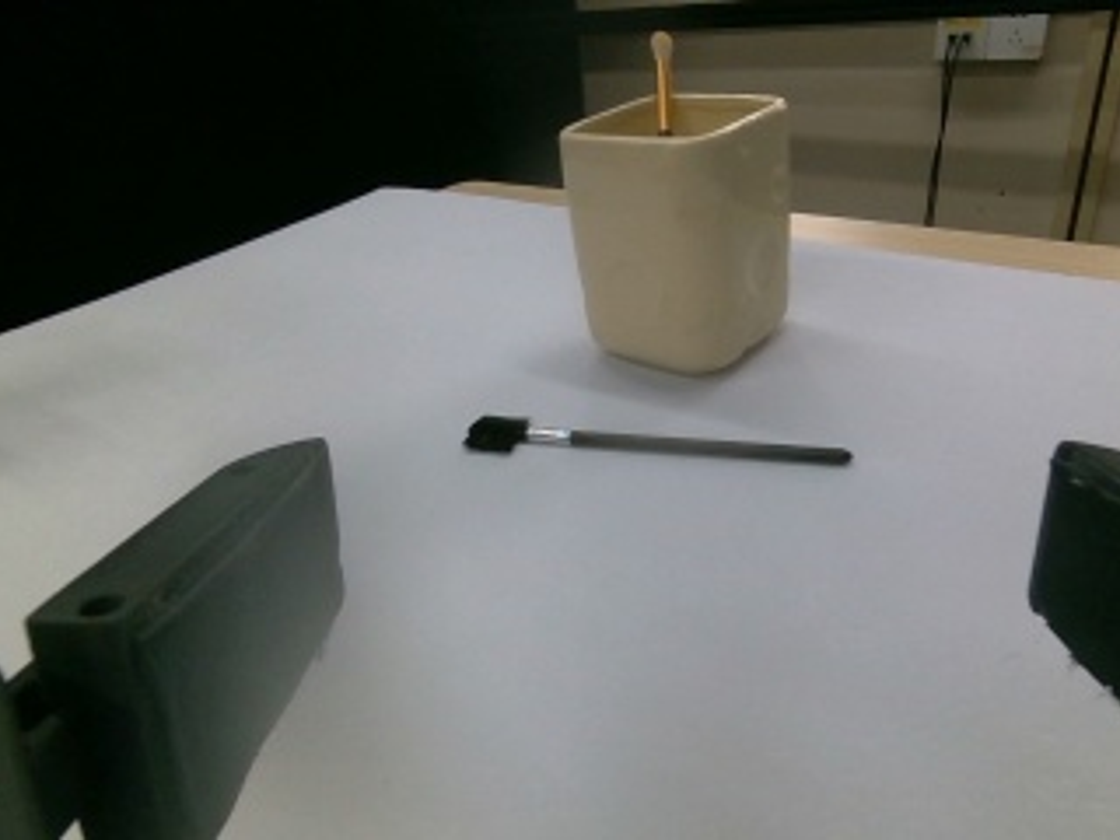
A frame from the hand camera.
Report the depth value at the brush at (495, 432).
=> Around 13.2 in.
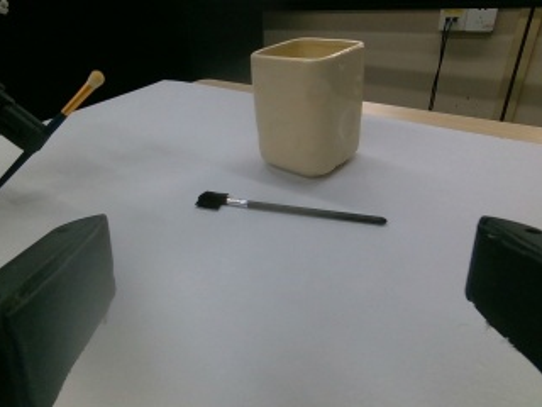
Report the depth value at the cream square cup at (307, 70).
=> Around 11.4 in.
